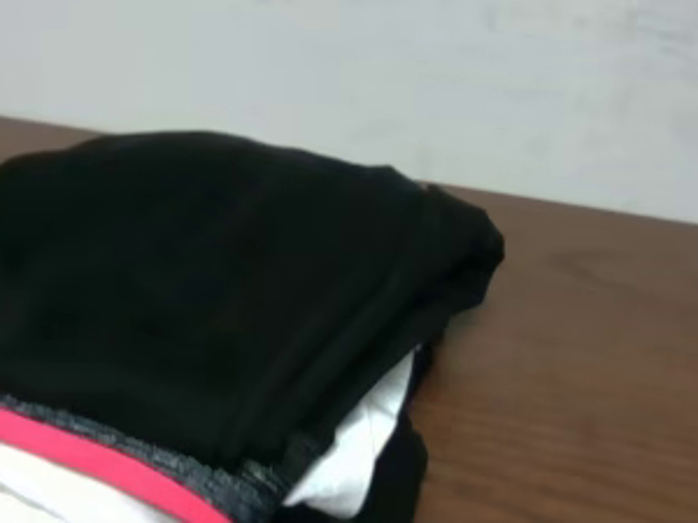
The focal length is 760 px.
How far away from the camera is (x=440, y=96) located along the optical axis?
1.939 feet

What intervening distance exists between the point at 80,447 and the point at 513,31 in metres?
0.440

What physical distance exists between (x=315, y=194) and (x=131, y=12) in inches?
13.27

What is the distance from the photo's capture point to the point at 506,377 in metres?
0.398

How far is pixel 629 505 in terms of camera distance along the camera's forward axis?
322mm

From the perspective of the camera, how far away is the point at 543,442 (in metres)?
0.355

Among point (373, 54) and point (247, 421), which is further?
point (373, 54)

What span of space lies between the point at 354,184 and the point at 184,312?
0.135 meters

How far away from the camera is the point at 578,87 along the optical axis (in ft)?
1.851

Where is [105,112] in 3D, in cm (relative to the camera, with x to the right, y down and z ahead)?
(-20.0, -12.3, 65.8)

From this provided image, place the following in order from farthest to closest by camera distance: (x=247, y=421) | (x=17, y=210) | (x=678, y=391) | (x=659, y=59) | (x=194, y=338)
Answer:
(x=659, y=59), (x=678, y=391), (x=17, y=210), (x=194, y=338), (x=247, y=421)

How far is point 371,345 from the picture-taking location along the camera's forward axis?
0.287 metres

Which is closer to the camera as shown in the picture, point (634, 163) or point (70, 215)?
point (70, 215)

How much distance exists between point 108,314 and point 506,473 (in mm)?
186

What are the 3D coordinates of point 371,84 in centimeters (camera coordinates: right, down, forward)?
(1.9, -13.7, 59.8)

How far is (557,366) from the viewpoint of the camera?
412 millimetres

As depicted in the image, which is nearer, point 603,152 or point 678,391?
point 678,391

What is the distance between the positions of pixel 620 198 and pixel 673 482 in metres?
0.311

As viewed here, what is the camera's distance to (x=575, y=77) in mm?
561

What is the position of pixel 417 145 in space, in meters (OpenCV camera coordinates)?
(0.057, -0.093, 0.613)

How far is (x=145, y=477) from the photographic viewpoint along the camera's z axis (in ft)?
0.764

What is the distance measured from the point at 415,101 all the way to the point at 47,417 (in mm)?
418

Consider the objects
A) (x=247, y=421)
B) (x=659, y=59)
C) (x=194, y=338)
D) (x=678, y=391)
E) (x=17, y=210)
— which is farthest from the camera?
(x=659, y=59)
